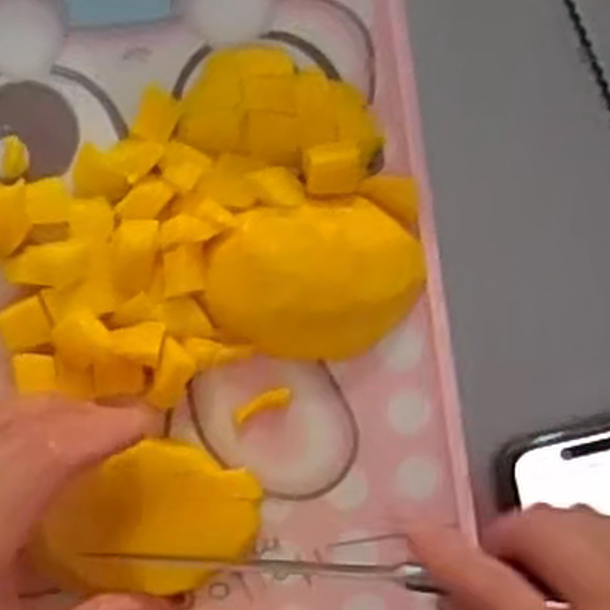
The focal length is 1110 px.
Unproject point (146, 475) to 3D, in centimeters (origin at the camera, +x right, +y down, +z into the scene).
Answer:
(-6.4, 6.8, 43.6)

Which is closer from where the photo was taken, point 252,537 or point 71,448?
point 71,448

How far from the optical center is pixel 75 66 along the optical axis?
457mm

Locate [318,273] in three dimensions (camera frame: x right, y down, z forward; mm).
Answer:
(4, -12, 444)

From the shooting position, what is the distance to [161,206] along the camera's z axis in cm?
44.9

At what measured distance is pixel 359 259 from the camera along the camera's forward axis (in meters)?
0.447

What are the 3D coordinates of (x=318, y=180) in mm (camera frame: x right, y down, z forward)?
(4, -49, 457)

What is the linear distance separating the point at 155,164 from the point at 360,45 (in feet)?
0.325

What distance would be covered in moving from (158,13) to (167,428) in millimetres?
170

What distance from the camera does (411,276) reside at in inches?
18.14

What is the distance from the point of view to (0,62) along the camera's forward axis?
453 mm

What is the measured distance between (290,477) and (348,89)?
0.527 feet

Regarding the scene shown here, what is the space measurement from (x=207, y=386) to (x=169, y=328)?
31 millimetres

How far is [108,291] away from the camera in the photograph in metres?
0.437

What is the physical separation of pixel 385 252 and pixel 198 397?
96 millimetres

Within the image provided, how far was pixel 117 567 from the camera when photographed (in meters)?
0.436

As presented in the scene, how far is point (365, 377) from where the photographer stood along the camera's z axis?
0.468m

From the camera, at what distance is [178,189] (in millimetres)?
449

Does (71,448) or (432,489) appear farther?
(432,489)

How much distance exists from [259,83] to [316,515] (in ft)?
0.583
